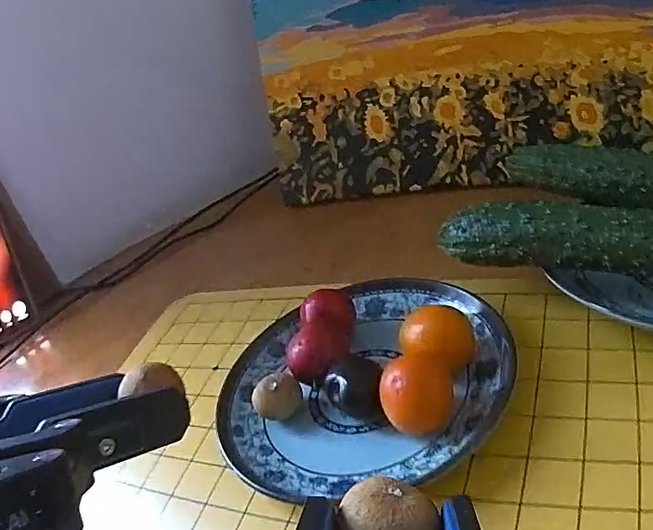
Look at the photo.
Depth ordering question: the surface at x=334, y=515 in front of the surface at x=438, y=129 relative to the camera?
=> yep
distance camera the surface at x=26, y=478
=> 87 mm
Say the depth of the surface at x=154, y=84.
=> 515 mm
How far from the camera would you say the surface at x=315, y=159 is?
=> 466 mm
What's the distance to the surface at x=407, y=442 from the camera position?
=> 210 mm
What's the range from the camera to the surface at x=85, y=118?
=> 506 mm
